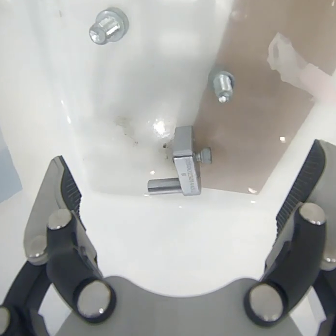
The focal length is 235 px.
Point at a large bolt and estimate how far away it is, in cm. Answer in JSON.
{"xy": [108, 24], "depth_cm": 9.8}
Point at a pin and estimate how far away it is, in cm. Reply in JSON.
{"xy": [184, 172], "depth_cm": 12.7}
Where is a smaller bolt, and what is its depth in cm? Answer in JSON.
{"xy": [220, 84], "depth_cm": 11.2}
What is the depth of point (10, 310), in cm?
6.5
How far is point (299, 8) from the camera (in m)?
0.10
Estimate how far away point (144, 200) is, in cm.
18.5
